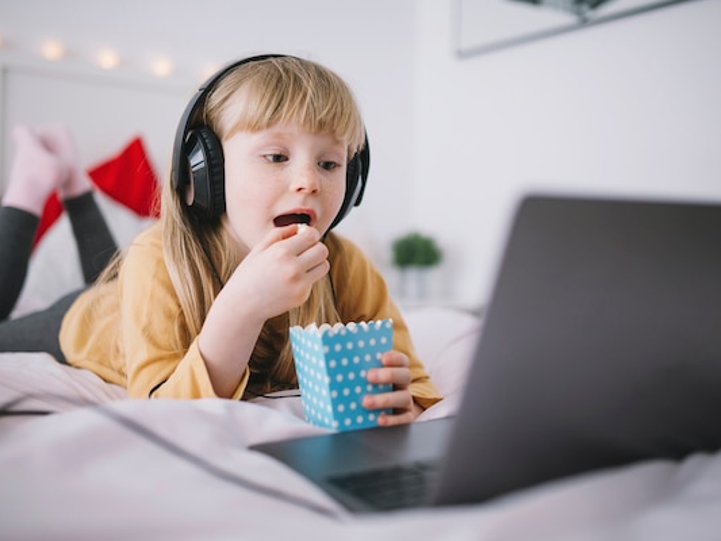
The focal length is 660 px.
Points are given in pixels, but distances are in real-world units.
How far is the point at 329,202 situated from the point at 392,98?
2.11 m

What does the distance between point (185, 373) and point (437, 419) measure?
310mm

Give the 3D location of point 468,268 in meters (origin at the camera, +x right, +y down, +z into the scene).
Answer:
(0.45, -0.01, 2.71)

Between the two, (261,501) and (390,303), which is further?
(390,303)

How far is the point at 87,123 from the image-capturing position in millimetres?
2215

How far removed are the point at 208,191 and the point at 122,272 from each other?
9.0 inches

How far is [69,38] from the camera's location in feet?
7.23

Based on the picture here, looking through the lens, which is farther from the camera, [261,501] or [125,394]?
[125,394]

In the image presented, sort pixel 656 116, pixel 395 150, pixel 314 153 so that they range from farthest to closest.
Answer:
1. pixel 395 150
2. pixel 656 116
3. pixel 314 153

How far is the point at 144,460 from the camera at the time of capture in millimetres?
471

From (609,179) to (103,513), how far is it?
2.06m

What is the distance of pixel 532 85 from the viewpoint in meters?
2.42

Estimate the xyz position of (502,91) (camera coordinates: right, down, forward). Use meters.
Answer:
(0.55, -0.69, 2.55)

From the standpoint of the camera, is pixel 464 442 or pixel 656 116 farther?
pixel 656 116

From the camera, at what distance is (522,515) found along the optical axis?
0.37 metres

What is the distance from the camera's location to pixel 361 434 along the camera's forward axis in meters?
0.65

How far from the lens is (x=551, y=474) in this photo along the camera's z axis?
1.50ft

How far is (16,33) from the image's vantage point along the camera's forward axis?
2.12 m

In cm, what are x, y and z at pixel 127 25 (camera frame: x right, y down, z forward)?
(-82, -86, 231)

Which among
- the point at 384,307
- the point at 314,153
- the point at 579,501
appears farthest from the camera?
the point at 384,307

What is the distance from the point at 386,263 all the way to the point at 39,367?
197 centimetres

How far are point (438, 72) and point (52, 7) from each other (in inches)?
60.7

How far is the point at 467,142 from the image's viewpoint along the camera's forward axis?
2726mm
